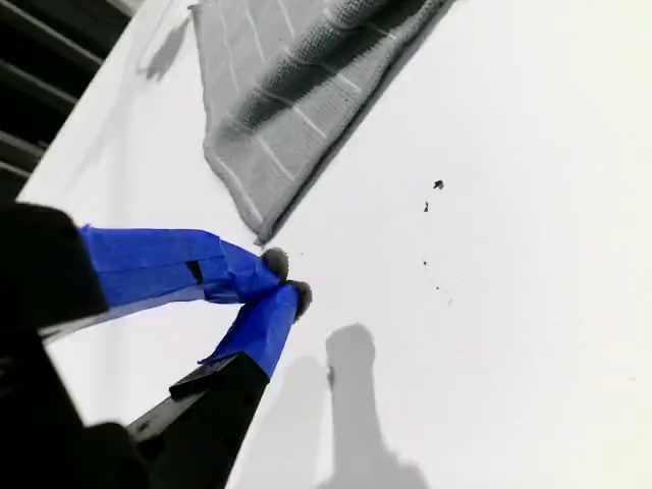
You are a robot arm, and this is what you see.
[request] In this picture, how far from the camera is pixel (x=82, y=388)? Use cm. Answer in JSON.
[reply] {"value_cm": 32.7}
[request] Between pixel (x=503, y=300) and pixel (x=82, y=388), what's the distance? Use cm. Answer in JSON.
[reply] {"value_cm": 31.4}
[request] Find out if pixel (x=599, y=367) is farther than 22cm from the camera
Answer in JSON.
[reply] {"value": false}
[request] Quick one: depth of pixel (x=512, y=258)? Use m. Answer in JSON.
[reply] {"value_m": 0.126}
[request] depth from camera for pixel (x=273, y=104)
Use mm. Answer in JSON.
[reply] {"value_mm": 234}
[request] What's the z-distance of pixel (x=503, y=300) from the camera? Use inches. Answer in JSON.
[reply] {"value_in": 4.9}
